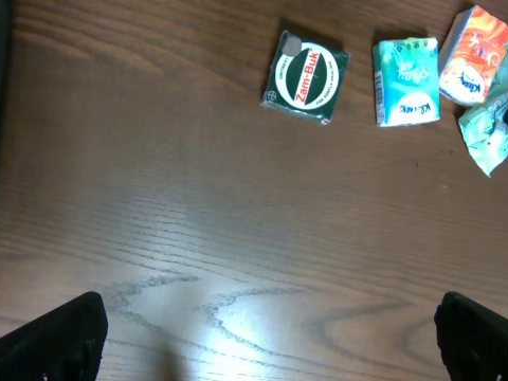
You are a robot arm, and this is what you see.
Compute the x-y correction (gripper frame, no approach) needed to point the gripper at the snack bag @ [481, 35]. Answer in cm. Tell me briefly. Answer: It's 19.0 cm to the right and 6.4 cm up.
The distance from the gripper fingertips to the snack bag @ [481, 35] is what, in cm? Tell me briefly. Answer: 33.0 cm, roughly.
